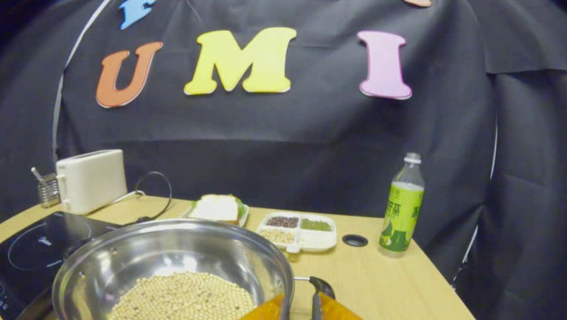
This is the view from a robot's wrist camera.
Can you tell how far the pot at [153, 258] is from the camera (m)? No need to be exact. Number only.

0.25

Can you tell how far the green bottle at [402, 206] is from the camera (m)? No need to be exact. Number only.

0.37

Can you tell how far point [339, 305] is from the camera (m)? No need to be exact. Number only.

0.11

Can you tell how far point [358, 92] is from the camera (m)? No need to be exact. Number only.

0.71

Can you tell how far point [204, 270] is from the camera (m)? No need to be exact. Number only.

0.25

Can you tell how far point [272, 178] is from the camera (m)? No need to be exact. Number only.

0.75

